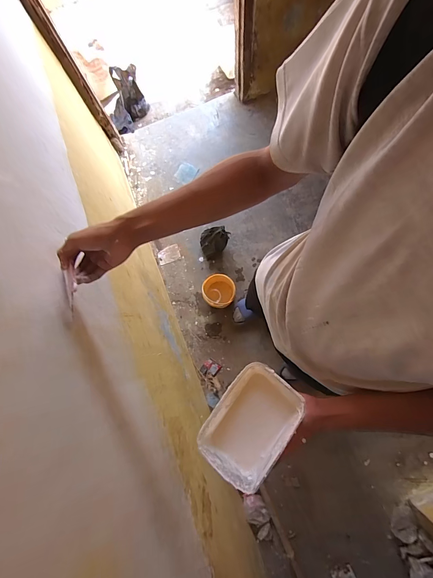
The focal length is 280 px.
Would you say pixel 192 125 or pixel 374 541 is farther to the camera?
pixel 192 125

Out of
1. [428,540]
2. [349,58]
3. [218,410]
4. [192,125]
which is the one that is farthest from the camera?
[192,125]

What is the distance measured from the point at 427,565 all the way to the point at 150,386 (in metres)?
1.417

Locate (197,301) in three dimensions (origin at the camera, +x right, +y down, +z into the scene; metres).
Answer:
(-0.099, 0.069, 1.511)

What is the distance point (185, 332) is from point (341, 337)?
1159mm

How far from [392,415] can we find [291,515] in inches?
46.82

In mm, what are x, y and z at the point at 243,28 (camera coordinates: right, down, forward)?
(128, -1216, 1338)

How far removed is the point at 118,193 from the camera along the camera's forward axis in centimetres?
140.2

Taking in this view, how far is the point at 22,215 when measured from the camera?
1.597 feet

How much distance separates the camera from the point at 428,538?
120.2 centimetres

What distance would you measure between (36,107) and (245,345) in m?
1.220

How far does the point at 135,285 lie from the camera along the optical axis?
1028 mm

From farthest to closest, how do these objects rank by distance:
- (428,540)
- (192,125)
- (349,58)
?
(192,125), (428,540), (349,58)

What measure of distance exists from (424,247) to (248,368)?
341mm

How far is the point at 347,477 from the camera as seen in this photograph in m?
1.300

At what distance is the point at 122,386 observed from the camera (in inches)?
24.28

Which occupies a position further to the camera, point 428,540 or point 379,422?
point 428,540

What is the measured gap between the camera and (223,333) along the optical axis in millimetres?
1474

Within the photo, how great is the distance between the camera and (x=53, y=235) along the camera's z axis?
0.549 m

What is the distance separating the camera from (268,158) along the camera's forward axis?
422 mm

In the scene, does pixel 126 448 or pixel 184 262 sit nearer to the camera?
pixel 126 448

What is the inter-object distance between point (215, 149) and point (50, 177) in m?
1.228

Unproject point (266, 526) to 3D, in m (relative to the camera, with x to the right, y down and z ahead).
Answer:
(0.223, 1.054, 1.257)
